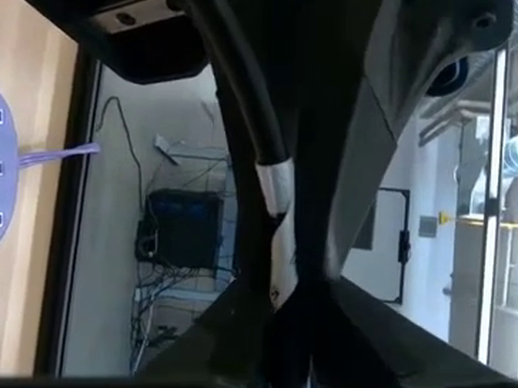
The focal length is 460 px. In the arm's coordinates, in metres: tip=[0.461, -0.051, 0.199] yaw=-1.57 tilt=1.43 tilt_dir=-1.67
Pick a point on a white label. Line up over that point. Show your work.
White label: pixel (280, 254)
Spot straight below the gripper: left of the picture
Error right in the picture ≈ -0.013 m (measured in the arm's xy plane; from this camera angle, the point appears right of the landing spot)
Error up in the picture ≈ 0.016 m
Picture right, in the arm's axes = (cos(yaw), sin(yaw)) = (cos(-1.57), sin(-1.57)) = (0.001, -1.000)
Picture up, in the arm's axes = (-sin(yaw), cos(yaw)) = (1.000, 0.001)
Move = error right * picture right + error up * picture up = -0.013 * (0.001, -1.000) + 0.016 * (1.000, 0.001) = (0.016, 0.013) m
Target = tip + move = (0.461, -0.051) + (0.016, 0.013) = (0.477, -0.038) m
Distance to move = sqrt(0.016^2 + 0.013^2) = 0.021 m
Lined up to begin with (within 0.02 m)? 0.021 >= 0.02, so no
